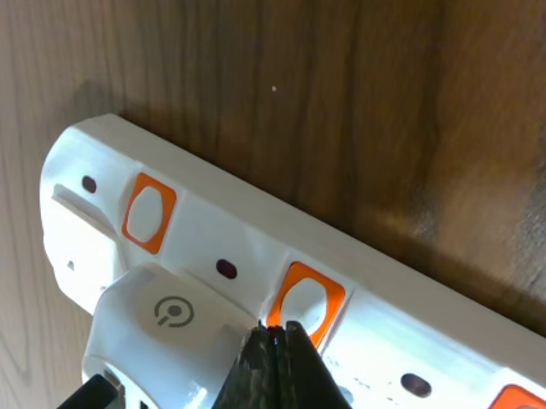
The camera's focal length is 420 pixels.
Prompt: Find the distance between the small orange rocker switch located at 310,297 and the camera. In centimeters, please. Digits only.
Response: 10.7

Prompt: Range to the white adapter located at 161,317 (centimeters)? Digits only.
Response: 10.1

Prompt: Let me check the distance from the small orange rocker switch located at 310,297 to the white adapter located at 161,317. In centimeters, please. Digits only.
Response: 3.7

